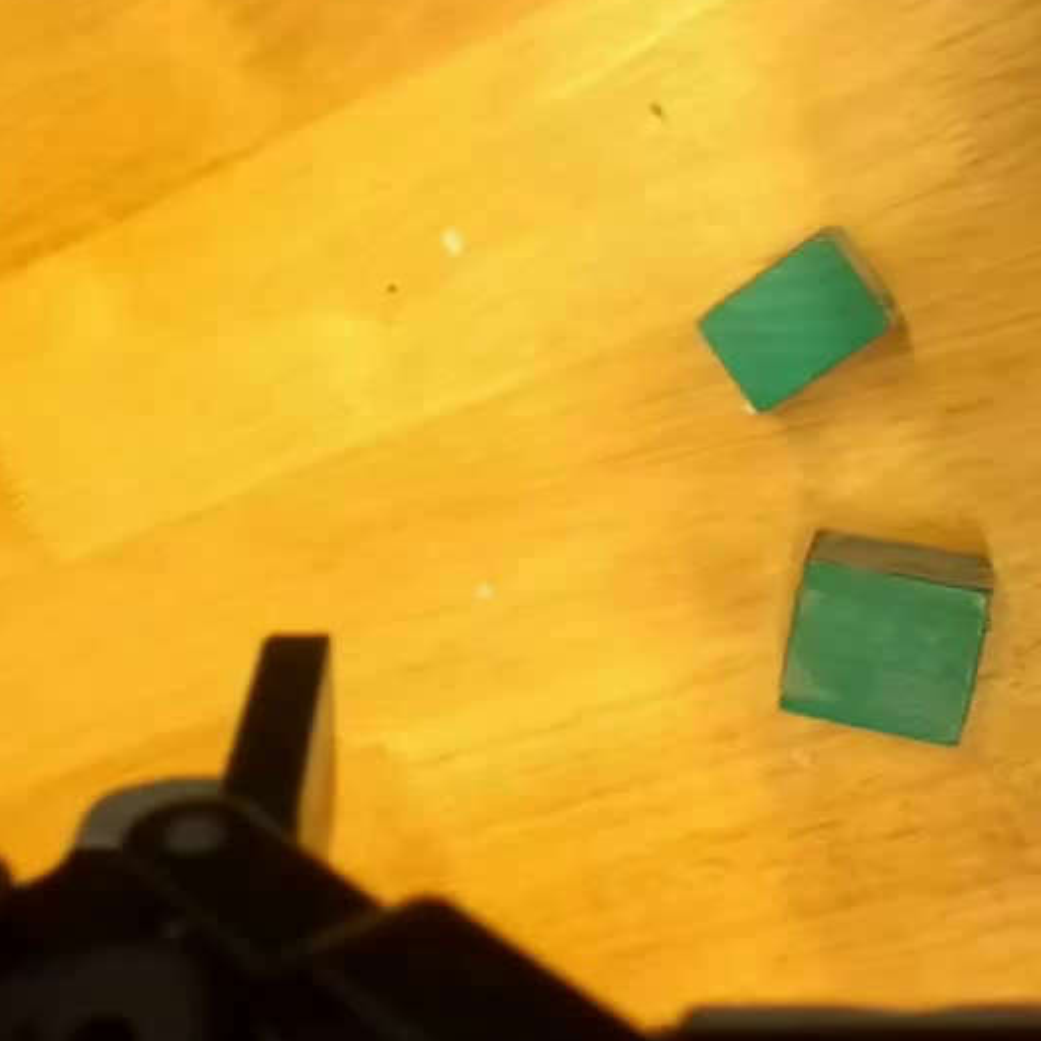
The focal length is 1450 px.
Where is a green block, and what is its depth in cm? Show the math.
Position in the image: (889, 624)
Edges: (795, 616), (979, 655)
Apparent size = √((979 - 795)² + (655 - 616)²) = 188 px
Real size ≈ 3.9 cm
Depth = focal length · real size / apparent size = 1450 · 3.9 / 188 = 30.1 cm
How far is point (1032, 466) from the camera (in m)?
0.323
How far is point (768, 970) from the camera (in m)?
0.378
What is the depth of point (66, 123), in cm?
37.7
